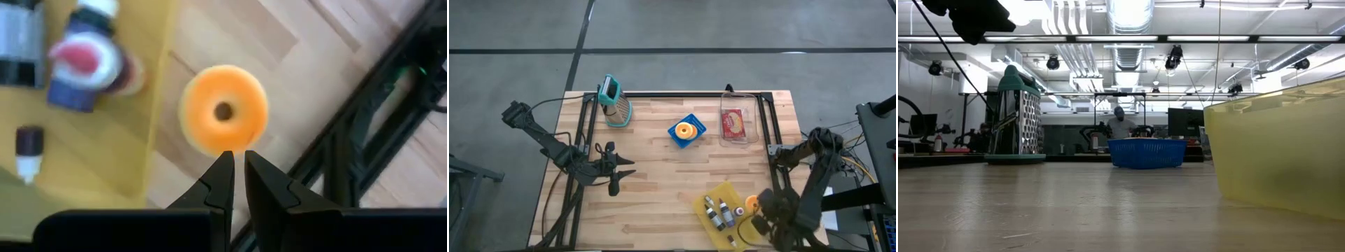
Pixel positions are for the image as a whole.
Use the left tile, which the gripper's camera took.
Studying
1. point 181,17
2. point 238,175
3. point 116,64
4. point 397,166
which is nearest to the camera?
point 116,64

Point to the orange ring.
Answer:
(223, 111)

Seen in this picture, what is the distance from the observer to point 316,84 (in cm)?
23.9

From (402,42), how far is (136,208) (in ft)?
1.042

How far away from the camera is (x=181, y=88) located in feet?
0.723

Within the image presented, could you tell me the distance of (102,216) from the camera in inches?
1.37

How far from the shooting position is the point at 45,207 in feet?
0.665

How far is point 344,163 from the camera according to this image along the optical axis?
189mm

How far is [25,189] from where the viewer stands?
0.213m

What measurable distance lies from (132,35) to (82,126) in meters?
0.096

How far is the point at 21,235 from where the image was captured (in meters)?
0.176

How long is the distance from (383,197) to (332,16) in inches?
8.48

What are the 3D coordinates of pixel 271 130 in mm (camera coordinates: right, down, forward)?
(52, 6, 238)

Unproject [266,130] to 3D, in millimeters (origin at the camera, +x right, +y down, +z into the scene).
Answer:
(45, 5, 237)

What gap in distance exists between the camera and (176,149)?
0.226m

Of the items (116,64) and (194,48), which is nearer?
(116,64)

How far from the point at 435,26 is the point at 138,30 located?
26.8 centimetres

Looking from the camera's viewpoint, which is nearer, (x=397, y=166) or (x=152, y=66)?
(x=152, y=66)
